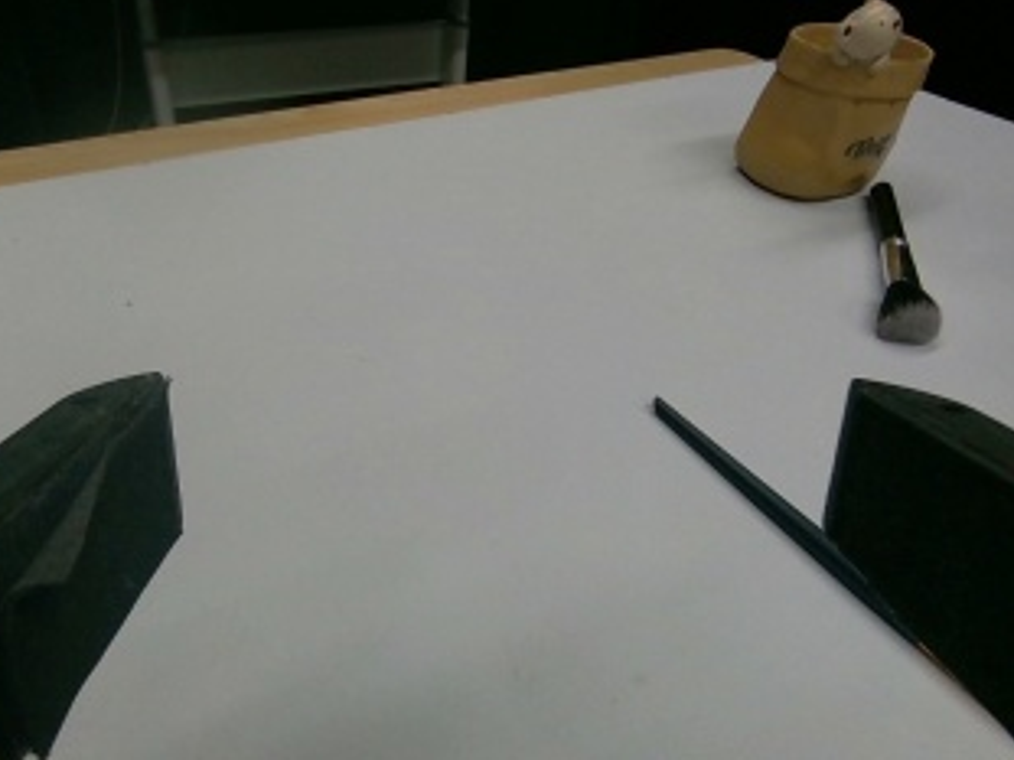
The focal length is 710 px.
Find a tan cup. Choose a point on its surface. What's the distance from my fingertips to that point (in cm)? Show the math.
Where the fingertips would meet: at (495, 416), depth ~ 11.4 cm
Tan cup: at (816, 141), depth ~ 38.3 cm
Ahead = object depth - fingertip depth = 38.3 - 11.4 = 26.9 cm
Right of the fingertips ~ 19.8 cm
Down from the fingertips ~ -13.2 cm
Total distance = sqrt(ahead**2 + right**2 + down**2) = sqrt(26.9**2 + 19.8**2 + (-13.2)**2) = 35.9 cm
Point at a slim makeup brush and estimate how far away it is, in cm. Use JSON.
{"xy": [911, 314], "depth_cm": 30.2}
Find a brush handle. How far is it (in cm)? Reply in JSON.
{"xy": [898, 259], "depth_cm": 34.0}
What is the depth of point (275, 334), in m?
0.29
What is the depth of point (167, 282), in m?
0.31
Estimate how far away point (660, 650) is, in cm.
19.3
